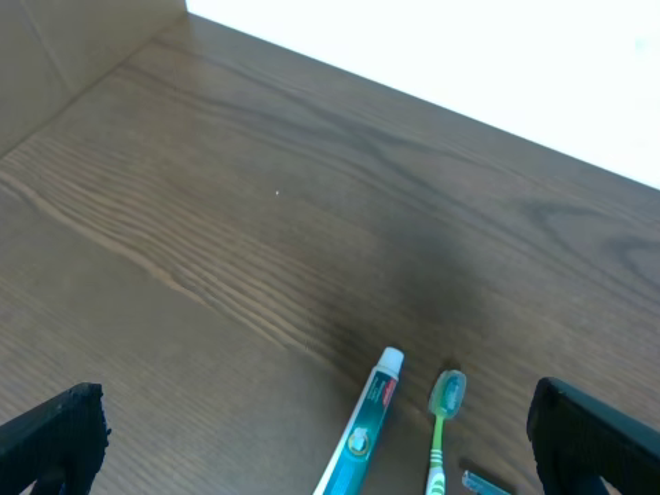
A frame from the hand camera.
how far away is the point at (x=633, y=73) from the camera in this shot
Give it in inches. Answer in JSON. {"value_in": 16.6}
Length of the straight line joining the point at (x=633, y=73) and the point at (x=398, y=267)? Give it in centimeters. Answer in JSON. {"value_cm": 28.0}
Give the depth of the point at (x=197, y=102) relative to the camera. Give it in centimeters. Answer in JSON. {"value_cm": 52.4}
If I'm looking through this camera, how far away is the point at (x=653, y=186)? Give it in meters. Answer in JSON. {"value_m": 0.494}
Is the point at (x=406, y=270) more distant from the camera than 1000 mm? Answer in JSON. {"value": false}
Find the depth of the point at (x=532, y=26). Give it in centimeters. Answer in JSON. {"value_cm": 43.1}
